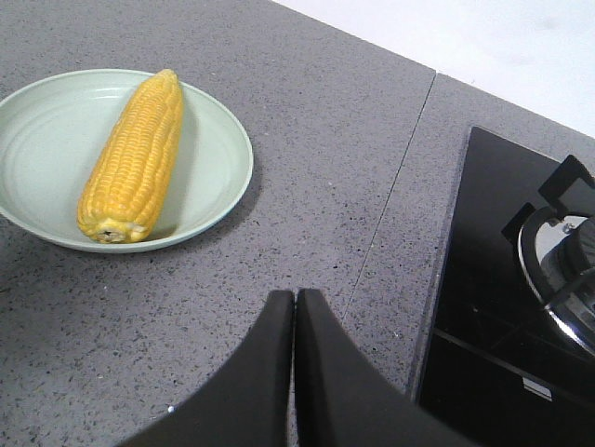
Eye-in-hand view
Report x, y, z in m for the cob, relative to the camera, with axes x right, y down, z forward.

(-0.110, -0.005, 0.289)

